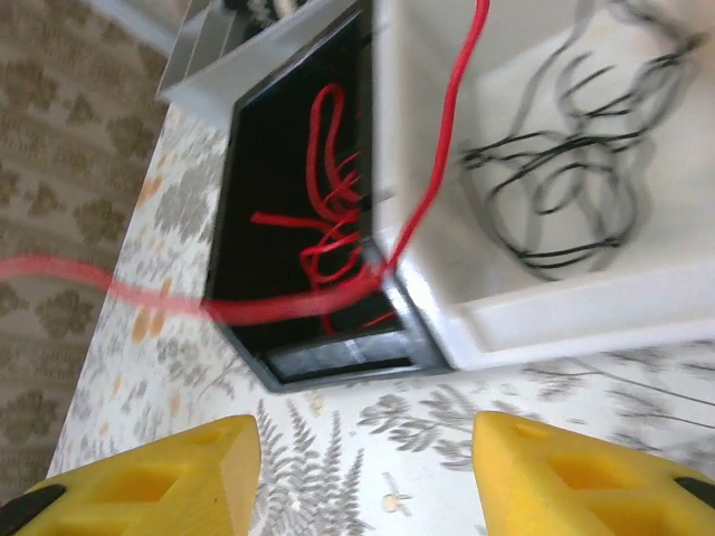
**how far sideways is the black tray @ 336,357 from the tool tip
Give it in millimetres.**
12 millimeters left

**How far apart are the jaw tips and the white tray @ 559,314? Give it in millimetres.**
85 millimeters

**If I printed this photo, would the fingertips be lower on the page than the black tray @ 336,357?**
Yes

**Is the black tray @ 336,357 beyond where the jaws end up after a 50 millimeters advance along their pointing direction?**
Yes

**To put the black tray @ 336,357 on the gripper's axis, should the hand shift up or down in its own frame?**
Down

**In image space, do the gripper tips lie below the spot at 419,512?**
No

